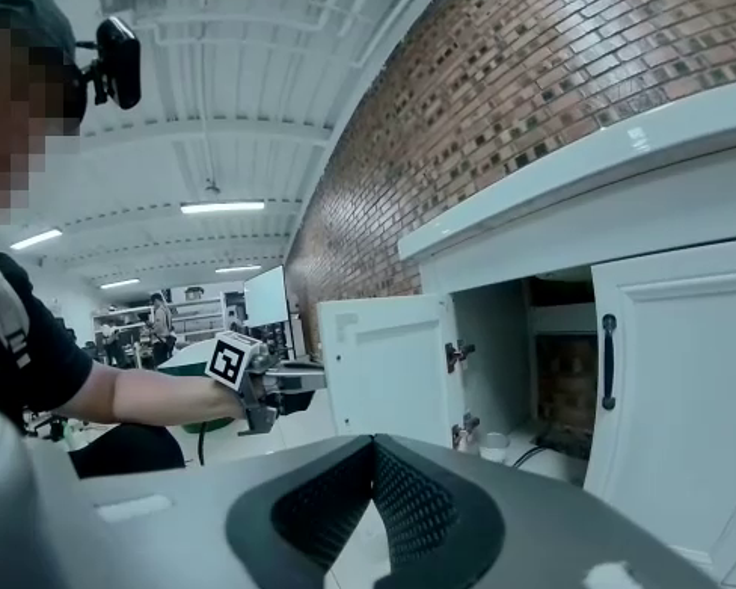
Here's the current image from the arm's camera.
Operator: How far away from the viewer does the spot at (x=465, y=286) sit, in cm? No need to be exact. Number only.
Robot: 42
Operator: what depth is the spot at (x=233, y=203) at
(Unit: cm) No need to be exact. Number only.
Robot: 293
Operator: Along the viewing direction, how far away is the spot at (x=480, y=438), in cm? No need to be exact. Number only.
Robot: 46
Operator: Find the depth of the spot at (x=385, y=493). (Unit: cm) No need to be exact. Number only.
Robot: 8
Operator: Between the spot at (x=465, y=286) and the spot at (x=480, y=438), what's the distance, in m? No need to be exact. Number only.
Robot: 0.38
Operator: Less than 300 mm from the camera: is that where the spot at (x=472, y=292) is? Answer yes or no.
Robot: No
